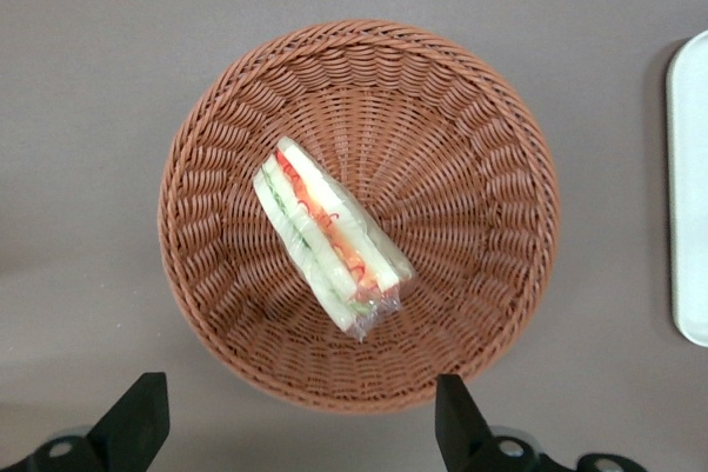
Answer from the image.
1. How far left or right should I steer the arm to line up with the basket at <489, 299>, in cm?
13.4 right
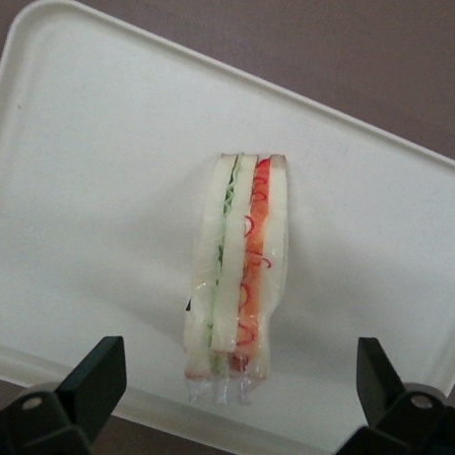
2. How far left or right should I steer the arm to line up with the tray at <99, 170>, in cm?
10.7 left
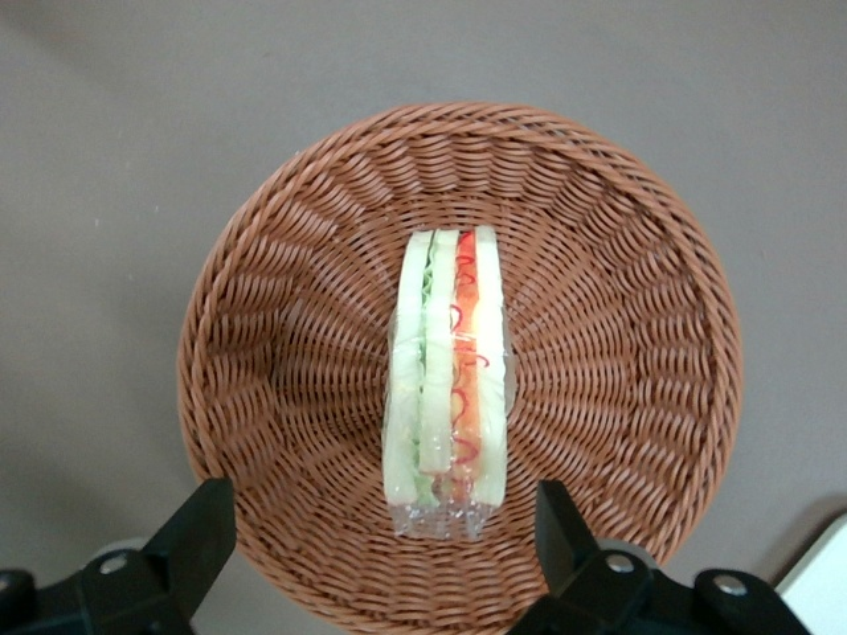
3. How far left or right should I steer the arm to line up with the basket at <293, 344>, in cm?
6.6 left
